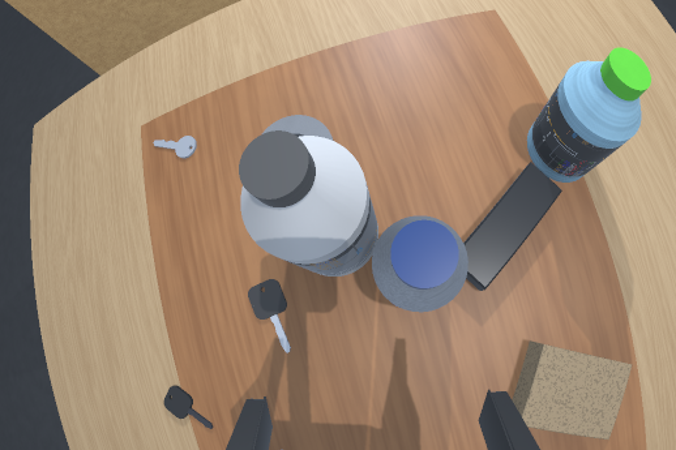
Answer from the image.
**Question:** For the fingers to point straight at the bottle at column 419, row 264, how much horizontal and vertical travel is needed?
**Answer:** Shift 0.8 inches to the right and 1.2 inches up.

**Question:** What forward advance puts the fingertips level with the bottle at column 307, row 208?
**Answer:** 2.7 inches forward.

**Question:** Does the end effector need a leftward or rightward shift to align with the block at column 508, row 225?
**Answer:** Right!

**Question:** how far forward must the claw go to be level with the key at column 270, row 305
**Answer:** About 6.1 inches.

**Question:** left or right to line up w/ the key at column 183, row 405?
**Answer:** Confirmed: left.

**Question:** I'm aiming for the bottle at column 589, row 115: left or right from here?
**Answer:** The bottle at column 589, row 115? right.

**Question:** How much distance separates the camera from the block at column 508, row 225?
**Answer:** The depth is 9.9 inches.

